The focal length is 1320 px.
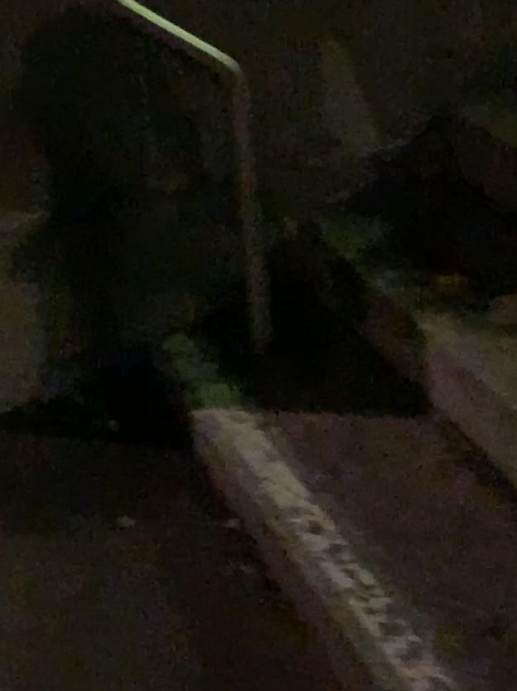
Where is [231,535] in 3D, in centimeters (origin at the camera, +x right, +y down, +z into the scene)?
(-4, 29, 205)

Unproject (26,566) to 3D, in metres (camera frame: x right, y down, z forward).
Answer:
(-0.35, 0.33, 2.04)

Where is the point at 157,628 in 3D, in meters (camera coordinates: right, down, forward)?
(-0.14, 0.39, 1.91)

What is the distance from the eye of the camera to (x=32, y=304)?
230 centimetres

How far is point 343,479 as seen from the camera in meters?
1.99

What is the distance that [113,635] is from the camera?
6.28 feet

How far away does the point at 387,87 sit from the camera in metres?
2.39

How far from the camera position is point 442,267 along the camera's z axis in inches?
88.2

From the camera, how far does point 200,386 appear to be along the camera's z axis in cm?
226

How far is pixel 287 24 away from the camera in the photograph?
7.37 ft

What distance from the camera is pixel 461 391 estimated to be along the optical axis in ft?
6.45

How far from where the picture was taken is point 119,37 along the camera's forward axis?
83.5 inches
